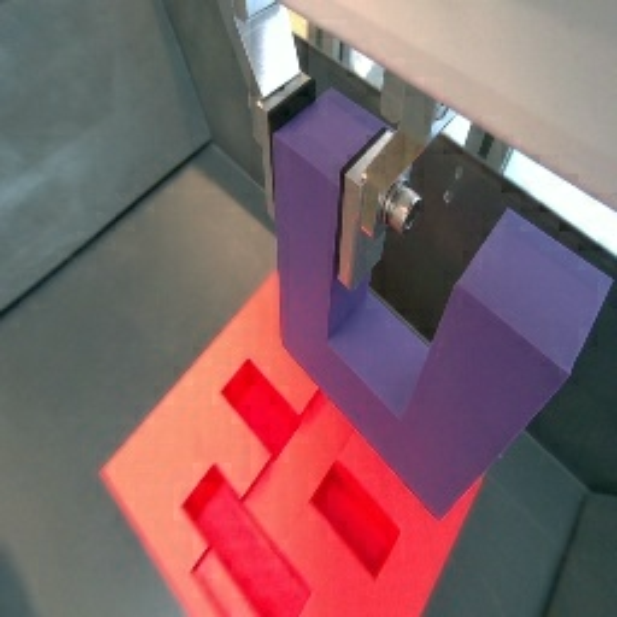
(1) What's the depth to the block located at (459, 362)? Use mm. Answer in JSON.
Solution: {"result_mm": 115}
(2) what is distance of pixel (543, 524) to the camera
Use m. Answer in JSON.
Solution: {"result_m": 0.333}
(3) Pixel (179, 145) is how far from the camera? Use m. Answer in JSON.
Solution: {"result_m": 0.507}
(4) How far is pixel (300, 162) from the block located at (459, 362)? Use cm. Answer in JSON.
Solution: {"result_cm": 7.1}
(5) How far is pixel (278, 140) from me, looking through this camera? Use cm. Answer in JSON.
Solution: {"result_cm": 13.0}
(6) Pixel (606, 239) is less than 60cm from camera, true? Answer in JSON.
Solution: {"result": true}
